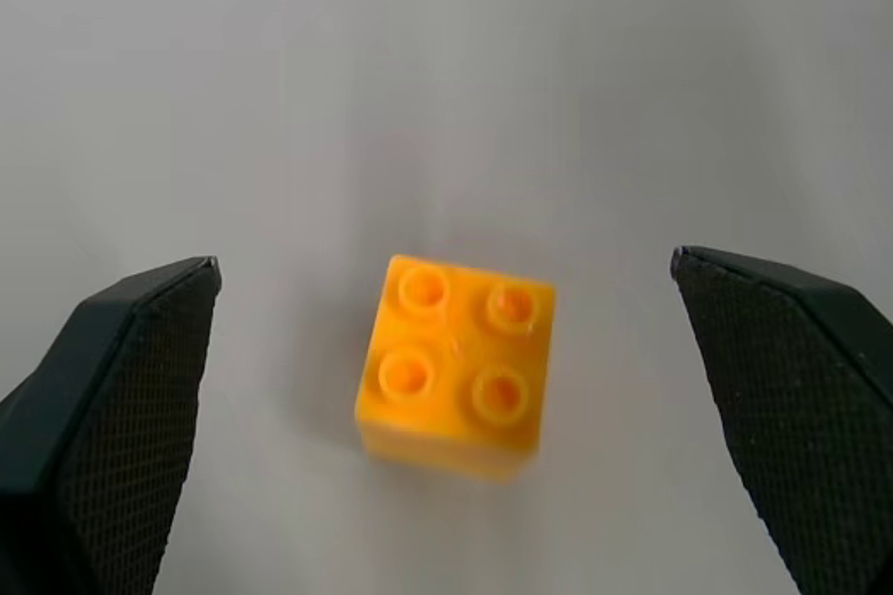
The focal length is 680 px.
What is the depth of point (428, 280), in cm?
13.2
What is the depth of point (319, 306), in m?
0.164
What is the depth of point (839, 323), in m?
0.069
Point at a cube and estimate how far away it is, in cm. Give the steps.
Location: (454, 369)
Edges: (367, 352), (546, 385)
Size in pixels = sqrt((546 - 367)^2 + (385 - 352)^2) = 182 px
Physical size: about 3.3 cm
Distance = focal length * physical size / size in pixels = 680 * 3.3 / 182 = 12.3 cm
